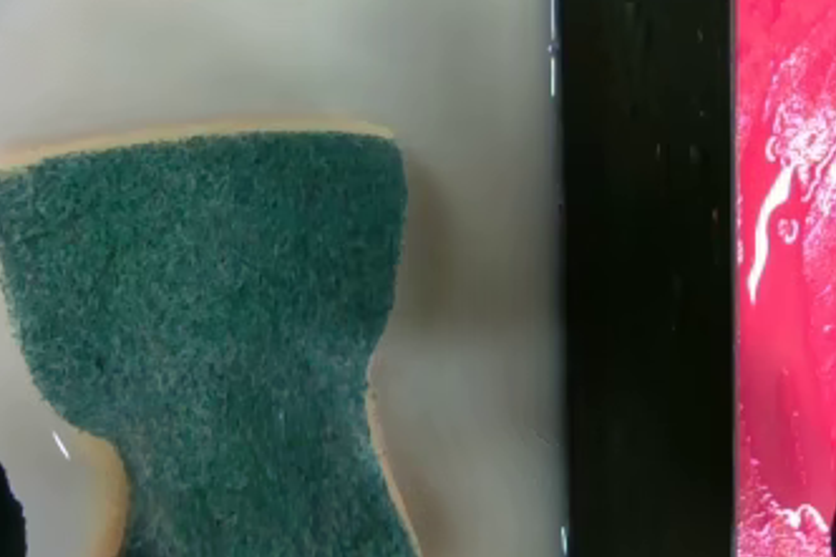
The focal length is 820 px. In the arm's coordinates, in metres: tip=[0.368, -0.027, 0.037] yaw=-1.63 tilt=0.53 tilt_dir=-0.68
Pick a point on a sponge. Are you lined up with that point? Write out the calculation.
Sponge: pixel (227, 366)
Where the gripper would land: (334, 405)
Offset right in the image ≈ -0.021 m
Offset up in the image ≈ 0.013 m
Image right, in the arm's axes = (cos(yaw), sin(yaw)) = (cos(-1.63), sin(-1.63)) = (-0.059, -0.998)
Image up, in the arm's axes = (-sin(yaw), cos(yaw)) = (0.998, -0.059)
Move = offset right × image right + offset up × image up = -0.021 × (-0.059, -0.998) + 0.013 × (0.998, -0.059) = (0.014, 0.020) m
Goal = tip + move = (0.368, -0.027) + (0.014, 0.020) = (0.382, -0.007) m
Length of the move = √(0.014² + 0.020²) = 0.024 m
Lined up (within 0.02 m)? 0.024 ≥ 0.02, so no
